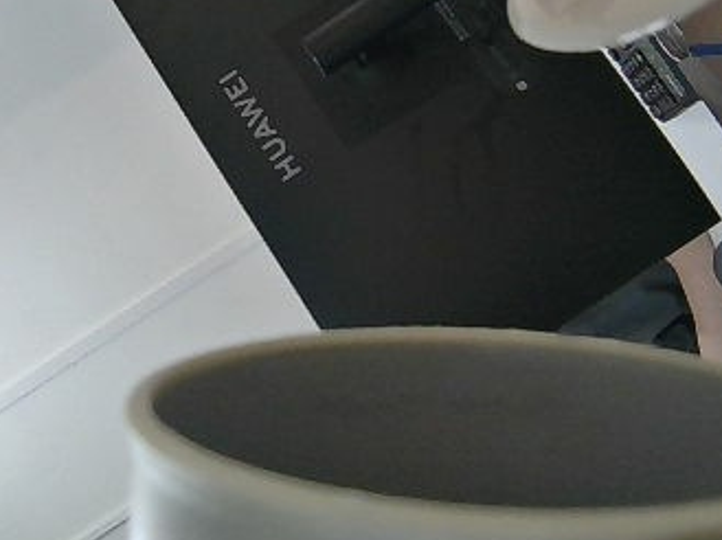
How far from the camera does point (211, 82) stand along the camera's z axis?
826 millimetres

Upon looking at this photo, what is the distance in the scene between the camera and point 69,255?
251.8 cm

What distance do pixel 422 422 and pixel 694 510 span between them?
7.4 centimetres

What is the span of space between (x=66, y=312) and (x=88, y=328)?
6.6 centimetres

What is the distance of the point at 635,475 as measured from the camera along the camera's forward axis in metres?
0.152

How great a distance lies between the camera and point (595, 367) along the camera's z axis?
0.154m

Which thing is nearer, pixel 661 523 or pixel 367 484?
pixel 661 523

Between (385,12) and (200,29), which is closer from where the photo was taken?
(385,12)

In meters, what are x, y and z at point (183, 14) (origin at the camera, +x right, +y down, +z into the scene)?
(-0.149, -0.214, 0.835)

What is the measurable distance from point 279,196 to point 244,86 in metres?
0.097

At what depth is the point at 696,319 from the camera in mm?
1415

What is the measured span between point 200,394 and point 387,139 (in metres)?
0.687

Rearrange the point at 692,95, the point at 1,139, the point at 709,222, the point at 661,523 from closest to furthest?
the point at 661,523
the point at 709,222
the point at 692,95
the point at 1,139

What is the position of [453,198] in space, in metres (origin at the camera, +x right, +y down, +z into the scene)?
(0.073, -0.057, 0.805)

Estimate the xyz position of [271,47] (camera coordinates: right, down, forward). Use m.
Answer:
(-0.075, -0.184, 0.828)

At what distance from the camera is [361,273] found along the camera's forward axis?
0.802 metres

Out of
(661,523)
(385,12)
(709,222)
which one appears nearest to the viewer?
(661,523)

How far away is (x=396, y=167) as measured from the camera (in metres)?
0.811

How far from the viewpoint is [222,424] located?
0.144 metres

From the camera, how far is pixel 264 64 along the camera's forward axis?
826 mm

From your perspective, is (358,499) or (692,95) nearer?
(358,499)

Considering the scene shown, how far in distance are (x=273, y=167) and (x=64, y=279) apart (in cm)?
183.9

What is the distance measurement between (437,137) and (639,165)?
16.2cm
